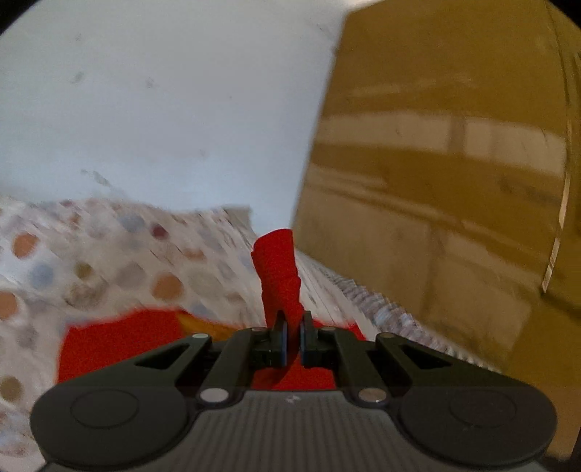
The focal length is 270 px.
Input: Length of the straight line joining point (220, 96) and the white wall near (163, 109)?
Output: roughly 29.7 centimeters
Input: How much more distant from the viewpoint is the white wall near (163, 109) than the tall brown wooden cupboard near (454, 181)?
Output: roughly 26.1 centimeters
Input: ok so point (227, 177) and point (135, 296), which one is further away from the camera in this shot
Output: point (227, 177)
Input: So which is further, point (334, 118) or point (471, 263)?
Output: point (334, 118)
